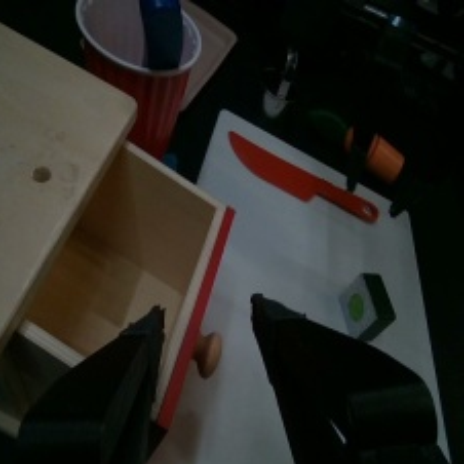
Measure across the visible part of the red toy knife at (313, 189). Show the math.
Actual span ≈ 17.8 cm
Edge pixels: (230, 146), (374, 221)
Apparent span = √((374 - 230)² + (221 - 146)²) = 162 px
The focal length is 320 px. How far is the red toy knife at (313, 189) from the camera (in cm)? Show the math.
Distance from the camera = focal length × actual span / apparent span = 320 × 17.8 / 162 = 35.2 cm
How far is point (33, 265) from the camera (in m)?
0.128
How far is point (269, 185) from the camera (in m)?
0.343
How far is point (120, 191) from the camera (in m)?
0.208
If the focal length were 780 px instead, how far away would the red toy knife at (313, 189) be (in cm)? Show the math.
Distance from the camera = focal length × actual span / apparent span = 780 × 17.8 / 162 = 85.7 cm
